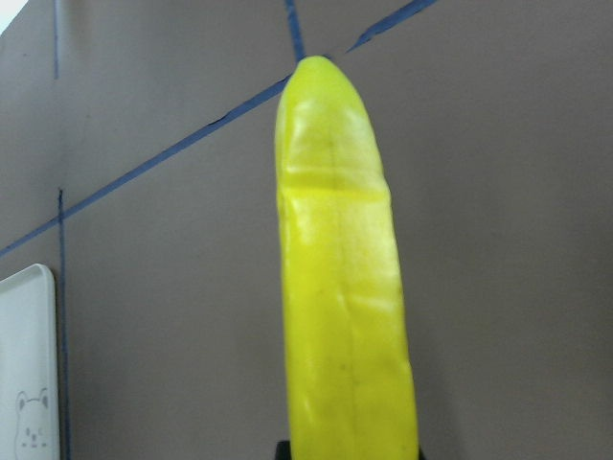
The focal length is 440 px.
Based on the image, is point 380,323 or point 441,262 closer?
point 380,323

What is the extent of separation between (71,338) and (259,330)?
0.977 feet

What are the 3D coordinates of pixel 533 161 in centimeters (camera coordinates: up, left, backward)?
(3.8, -12.6, -24.7)

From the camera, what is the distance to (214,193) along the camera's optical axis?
0.401m

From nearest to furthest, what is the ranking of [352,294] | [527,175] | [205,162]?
[352,294], [527,175], [205,162]

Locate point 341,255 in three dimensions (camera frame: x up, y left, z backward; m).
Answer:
(-0.007, -0.009, -0.121)

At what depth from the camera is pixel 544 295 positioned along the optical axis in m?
0.237

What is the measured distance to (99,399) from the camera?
1.557 feet

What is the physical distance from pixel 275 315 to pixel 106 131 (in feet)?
1.094

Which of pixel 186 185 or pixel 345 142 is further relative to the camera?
pixel 186 185

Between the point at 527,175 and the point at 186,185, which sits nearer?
the point at 527,175

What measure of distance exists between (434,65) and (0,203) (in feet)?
2.296

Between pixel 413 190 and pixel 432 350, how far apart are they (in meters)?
0.101

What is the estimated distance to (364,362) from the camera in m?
0.114

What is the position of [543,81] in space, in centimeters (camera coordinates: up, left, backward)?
(8.3, -13.3, -24.9)

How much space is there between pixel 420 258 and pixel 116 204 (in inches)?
14.18

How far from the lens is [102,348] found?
481 mm

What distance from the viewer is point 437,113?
284mm

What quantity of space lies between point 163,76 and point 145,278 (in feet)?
0.699

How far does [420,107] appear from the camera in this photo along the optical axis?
0.291m

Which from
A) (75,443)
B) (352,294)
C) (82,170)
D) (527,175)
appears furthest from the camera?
(82,170)

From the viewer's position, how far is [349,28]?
332 millimetres

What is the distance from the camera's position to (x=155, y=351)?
1.401 ft
